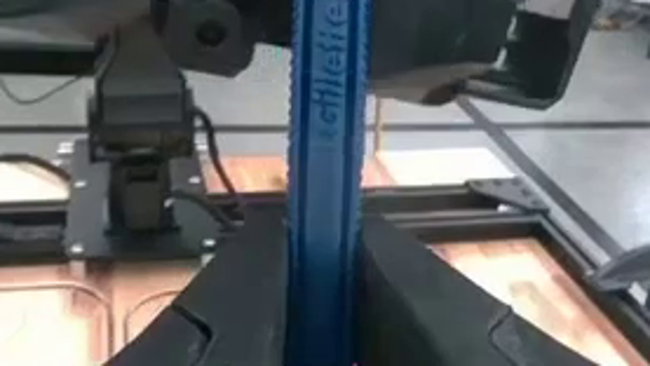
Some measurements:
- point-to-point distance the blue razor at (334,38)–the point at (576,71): 4.04 m
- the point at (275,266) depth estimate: 0.09 m
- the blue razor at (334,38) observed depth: 0.09 m
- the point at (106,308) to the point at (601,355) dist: 0.37 m
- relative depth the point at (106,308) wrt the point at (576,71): -3.32 m
